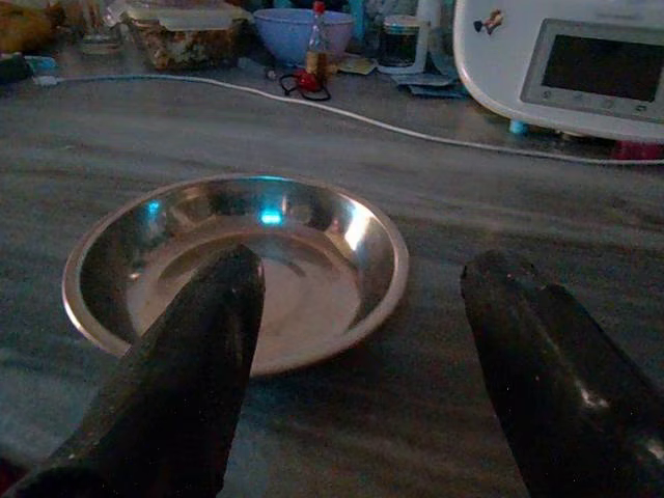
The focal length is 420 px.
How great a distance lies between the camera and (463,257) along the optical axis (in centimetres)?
22.0

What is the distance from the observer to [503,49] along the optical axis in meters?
0.379

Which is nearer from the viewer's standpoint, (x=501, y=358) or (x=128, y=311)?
(x=501, y=358)

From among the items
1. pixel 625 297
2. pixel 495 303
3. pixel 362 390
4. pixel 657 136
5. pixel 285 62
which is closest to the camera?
pixel 495 303

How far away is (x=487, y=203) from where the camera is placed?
27.2 centimetres

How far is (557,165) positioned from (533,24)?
0.452ft

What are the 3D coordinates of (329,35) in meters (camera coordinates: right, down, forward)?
(-0.003, -0.250, 0.503)

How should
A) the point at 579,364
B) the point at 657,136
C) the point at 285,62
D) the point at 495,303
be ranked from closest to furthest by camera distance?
the point at 579,364 → the point at 495,303 → the point at 657,136 → the point at 285,62

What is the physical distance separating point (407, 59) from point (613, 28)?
0.248 meters

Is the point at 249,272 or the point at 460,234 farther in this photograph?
the point at 460,234

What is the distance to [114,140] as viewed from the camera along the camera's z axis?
1.094 feet

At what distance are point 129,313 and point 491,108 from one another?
0.356 meters

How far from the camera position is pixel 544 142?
36.7 centimetres

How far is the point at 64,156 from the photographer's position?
30.6 cm

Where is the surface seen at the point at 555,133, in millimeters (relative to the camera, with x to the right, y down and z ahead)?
(206, -102, 386)

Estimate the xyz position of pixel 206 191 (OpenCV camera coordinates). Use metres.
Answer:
(-0.066, -0.028, 0.220)

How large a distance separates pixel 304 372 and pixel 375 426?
0.103ft

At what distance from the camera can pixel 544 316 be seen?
68 millimetres

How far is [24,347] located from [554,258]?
9.69 inches

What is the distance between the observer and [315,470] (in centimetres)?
12.2

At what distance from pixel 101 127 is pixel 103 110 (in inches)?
1.89

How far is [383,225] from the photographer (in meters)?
0.192

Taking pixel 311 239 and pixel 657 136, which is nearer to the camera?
pixel 311 239
